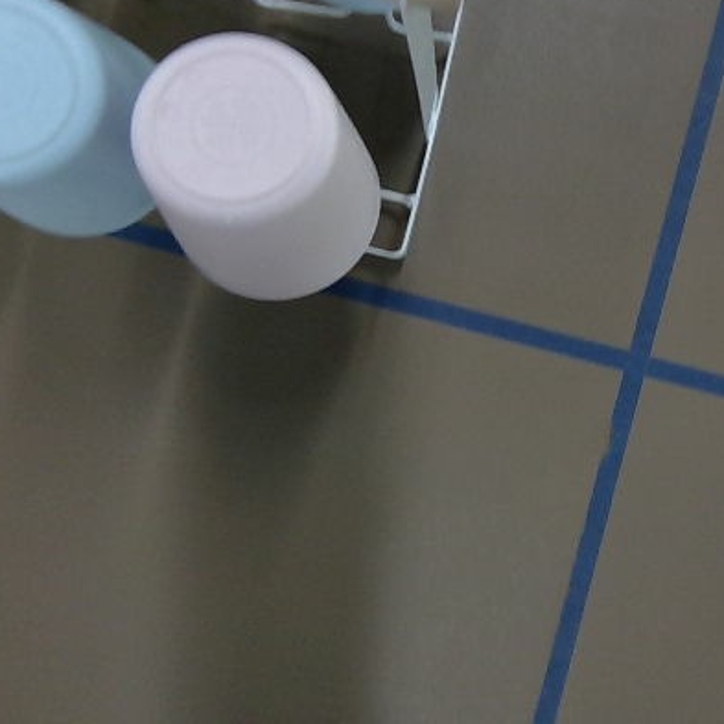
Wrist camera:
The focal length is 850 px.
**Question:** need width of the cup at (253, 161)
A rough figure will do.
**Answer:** roughly 6 cm

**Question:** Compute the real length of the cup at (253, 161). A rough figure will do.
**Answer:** About 9 cm, I think.

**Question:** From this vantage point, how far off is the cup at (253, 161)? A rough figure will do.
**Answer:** It's 23 cm away.

